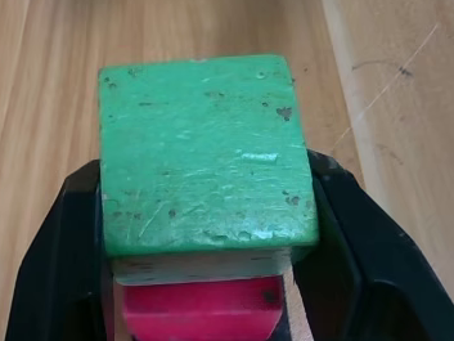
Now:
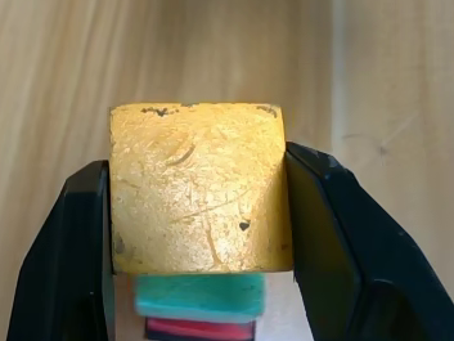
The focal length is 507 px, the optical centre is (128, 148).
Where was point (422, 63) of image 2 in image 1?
out of view
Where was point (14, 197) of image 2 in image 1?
out of view
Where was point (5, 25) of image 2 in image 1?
out of view
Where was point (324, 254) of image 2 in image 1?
on the gripper
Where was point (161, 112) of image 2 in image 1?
moved
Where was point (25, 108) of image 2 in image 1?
out of view
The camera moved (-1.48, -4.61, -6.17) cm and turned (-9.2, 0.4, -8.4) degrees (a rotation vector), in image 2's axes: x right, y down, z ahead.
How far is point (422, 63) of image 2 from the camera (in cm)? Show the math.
Match in image 1: out of view, so can't triangulate
Depth ~ 27.5 cm
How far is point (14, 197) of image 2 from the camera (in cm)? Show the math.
Match in image 1: out of view, so can't triangulate
Depth ~ 25.8 cm
